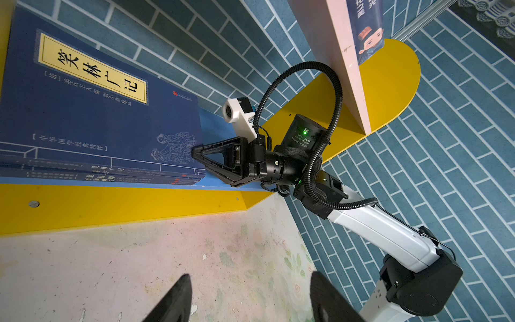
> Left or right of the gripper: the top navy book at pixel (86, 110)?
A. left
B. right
A.
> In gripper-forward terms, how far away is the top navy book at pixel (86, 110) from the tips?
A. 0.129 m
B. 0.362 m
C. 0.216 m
A.
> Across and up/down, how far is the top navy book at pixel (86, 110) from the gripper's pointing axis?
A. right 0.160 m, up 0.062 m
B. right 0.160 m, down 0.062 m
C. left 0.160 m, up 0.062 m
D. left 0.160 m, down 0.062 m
C.
